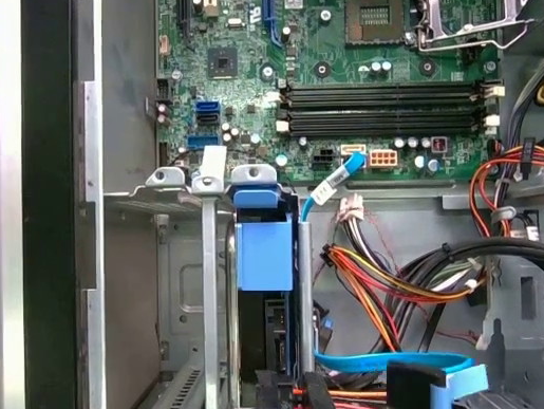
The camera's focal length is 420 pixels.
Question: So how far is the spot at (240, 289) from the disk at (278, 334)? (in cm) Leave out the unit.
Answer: 2.4

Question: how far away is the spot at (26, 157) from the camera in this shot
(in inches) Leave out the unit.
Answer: 5.8

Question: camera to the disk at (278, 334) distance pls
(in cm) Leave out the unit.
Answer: 16.3

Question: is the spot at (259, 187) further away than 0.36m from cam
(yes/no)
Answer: no

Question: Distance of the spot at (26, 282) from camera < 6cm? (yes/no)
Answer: no

